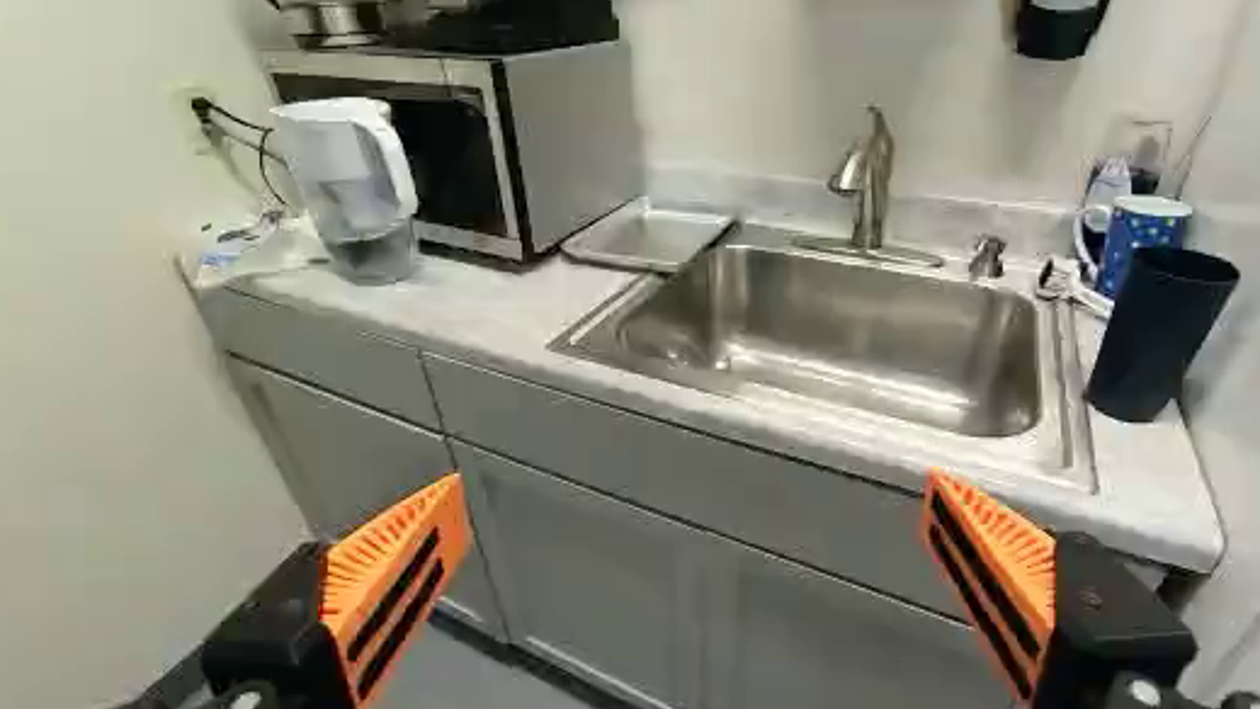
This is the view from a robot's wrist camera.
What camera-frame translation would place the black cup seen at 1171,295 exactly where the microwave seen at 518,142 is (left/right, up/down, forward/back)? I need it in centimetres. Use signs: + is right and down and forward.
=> (-67.3, -24.4, 29.1)
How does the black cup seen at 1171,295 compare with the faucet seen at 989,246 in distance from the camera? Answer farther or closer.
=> closer
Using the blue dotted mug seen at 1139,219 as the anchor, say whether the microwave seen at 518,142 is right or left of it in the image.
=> left
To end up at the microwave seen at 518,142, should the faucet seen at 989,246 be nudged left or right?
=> left
